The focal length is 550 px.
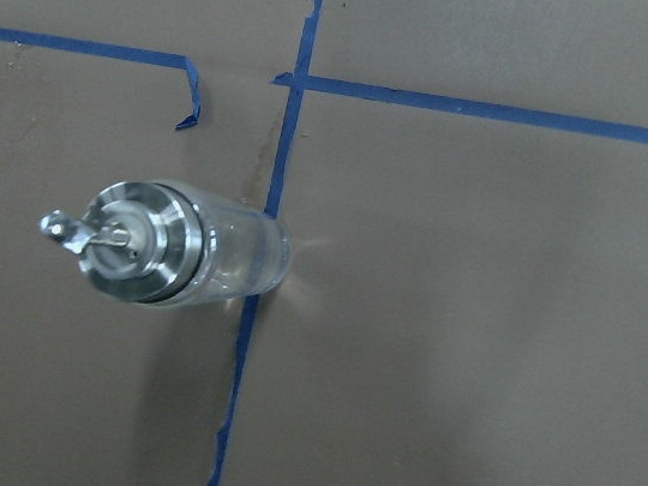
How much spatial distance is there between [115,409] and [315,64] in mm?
289

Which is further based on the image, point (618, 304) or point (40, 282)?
point (40, 282)

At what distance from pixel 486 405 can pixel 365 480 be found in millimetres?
97

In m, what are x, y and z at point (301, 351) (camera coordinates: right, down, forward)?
(-0.016, 0.076, 0.389)

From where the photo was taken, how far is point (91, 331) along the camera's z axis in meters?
0.41

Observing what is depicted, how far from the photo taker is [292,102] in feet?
1.29

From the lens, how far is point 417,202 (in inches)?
14.93

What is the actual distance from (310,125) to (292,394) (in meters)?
0.19

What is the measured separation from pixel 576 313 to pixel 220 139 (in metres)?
0.27

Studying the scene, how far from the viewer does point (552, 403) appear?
363 millimetres

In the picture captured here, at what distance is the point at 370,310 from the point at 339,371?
0.05 m

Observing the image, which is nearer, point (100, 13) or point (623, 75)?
point (623, 75)

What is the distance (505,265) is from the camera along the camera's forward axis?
1.213ft

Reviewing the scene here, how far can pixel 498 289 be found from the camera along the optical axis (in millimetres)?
370

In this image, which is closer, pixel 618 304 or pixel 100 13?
pixel 618 304

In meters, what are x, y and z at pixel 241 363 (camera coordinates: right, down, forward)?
(-0.058, 0.085, 0.395)

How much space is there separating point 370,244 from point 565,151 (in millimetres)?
143

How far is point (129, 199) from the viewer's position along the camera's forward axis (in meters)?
0.23

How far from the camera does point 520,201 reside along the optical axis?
1.212 ft

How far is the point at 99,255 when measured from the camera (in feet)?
0.73

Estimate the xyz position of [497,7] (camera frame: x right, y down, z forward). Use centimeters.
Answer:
(11.7, -15.9, 37.5)
